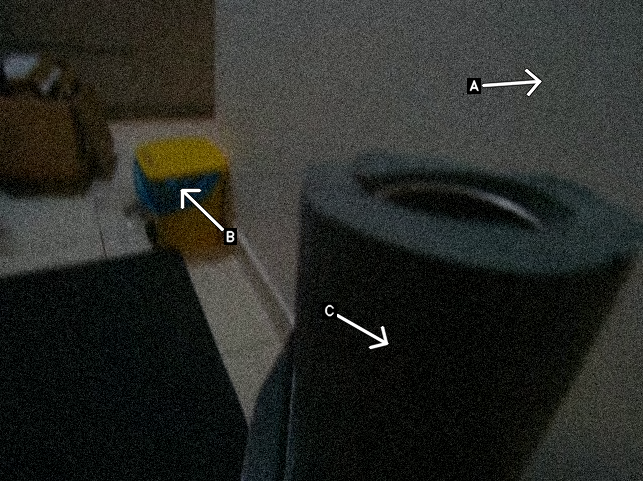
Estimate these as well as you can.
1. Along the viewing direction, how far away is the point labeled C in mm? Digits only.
72
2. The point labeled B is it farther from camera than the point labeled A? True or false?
True.
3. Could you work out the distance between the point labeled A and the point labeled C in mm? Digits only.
373
